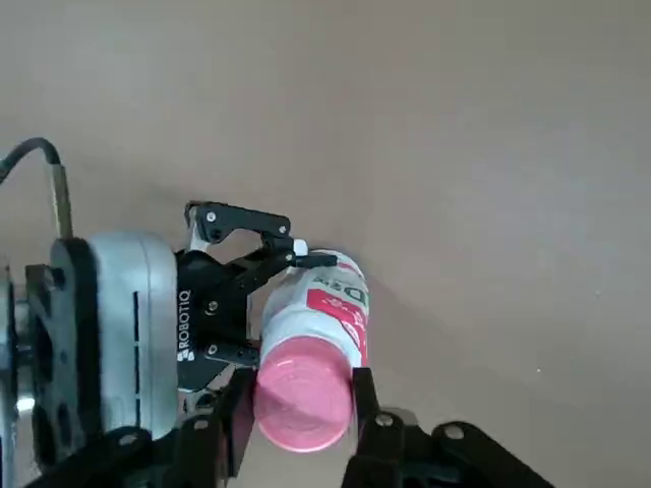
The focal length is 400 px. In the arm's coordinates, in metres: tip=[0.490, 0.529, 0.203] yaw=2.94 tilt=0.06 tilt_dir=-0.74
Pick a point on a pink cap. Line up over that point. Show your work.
Pink cap: pixel (303, 394)
Going straight down, the gripper lands at: (305, 383)
Offset right in the picture ≈ 0.001 m
Offset up in the picture ≈ 0.000 m
Picture right, in the arm's axes = (cos(yaw), sin(yaw)) = (cos(2.94), sin(2.94)) = (-0.980, 0.200)
Picture up, in the arm's axes = (-sin(yaw), cos(yaw)) = (-0.200, -0.980)
Move = offset right * picture right + offset up * picture up = 0.001 * (-0.980, 0.200) + 0.000 * (-0.200, -0.980) = (-0.001, 0.000) m
New position = tip + move = (0.490, 0.529) + (-0.001, 0.000) = (0.489, 0.529) m
Length of the move = sqrt((-0.001)^2 + 0.000^2) = 0.001 m
Lined up already (within 0.02 m)? 0.001 < 0.02, so yes
